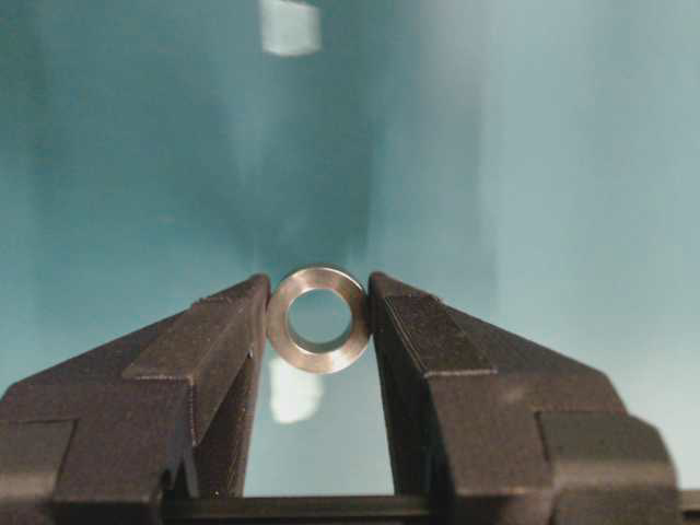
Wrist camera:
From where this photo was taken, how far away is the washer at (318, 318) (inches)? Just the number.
6.7
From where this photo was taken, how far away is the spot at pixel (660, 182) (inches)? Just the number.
6.4
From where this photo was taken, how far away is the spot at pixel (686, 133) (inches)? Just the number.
6.4
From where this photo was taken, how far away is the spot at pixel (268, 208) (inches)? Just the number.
6.4
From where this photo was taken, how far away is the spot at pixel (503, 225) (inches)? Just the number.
6.5
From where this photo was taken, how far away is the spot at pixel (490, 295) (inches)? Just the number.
6.5
